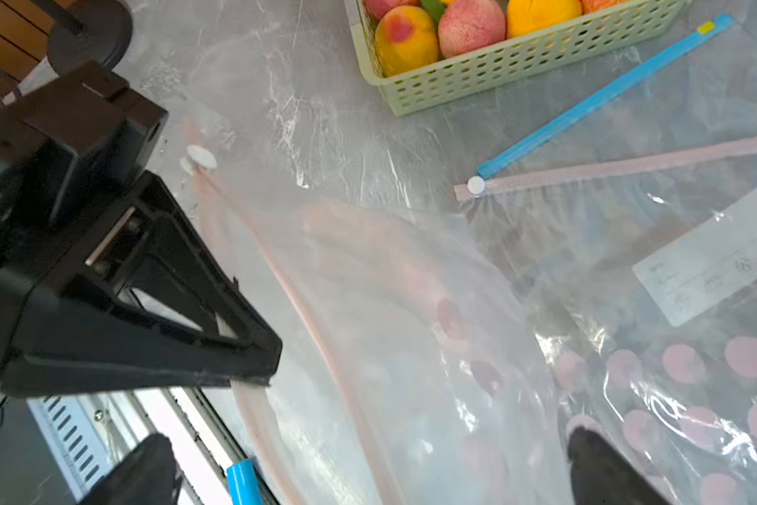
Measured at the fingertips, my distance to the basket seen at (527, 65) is 405 millimeters.
